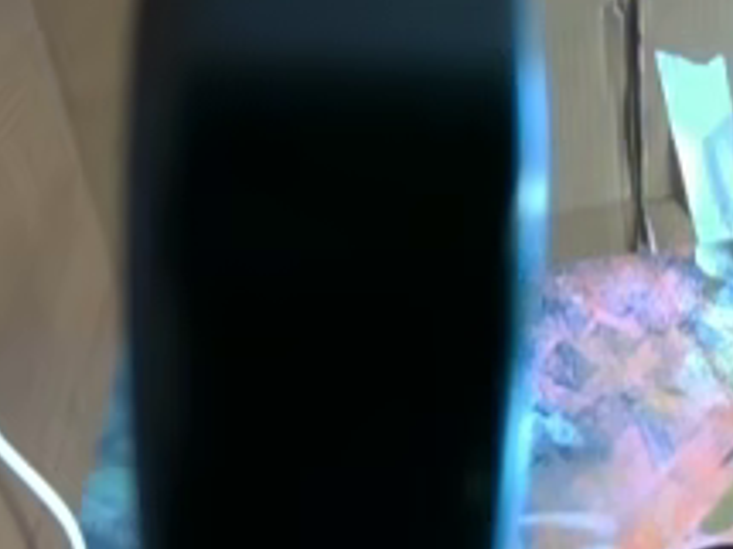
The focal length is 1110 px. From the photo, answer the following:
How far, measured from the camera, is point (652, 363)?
1.03 m

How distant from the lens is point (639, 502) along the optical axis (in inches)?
43.95

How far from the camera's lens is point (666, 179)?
3.067ft

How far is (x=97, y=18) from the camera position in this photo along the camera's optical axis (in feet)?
2.76

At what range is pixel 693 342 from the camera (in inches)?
40.32

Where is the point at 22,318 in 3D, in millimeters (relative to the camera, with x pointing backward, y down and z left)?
(-679, 28, 215)

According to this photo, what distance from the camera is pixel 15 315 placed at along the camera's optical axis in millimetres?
667

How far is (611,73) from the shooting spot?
88.7cm

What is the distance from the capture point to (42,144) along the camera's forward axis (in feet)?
2.56

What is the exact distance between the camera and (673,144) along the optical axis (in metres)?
0.92
